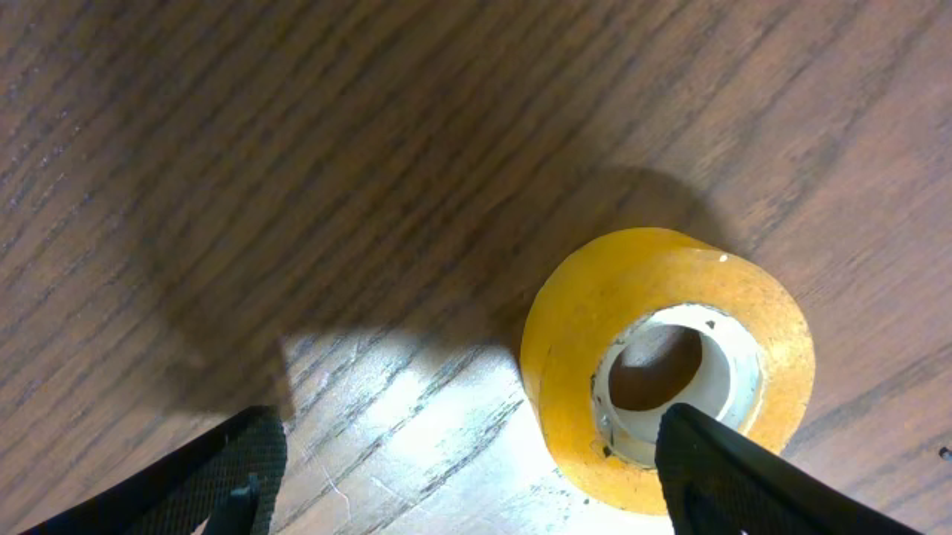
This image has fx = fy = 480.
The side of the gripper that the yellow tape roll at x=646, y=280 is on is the right.
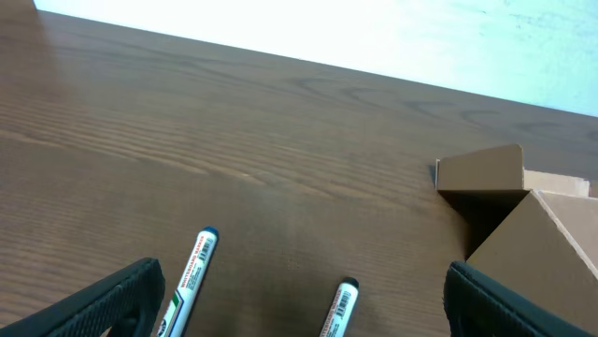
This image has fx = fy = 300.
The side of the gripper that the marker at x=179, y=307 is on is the left.
